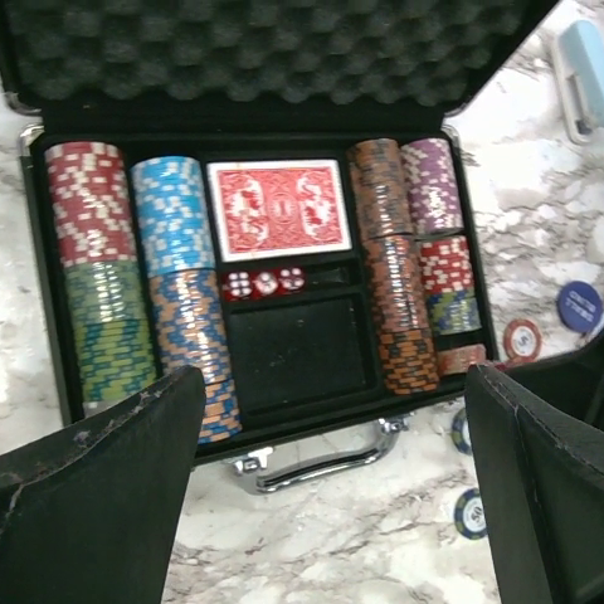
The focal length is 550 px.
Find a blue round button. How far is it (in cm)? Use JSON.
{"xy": [579, 296], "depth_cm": 50.2}
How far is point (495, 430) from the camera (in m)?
0.120
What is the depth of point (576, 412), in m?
0.287
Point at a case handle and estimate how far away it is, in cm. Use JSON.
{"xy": [324, 466], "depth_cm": 37.8}
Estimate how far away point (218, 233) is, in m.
0.347
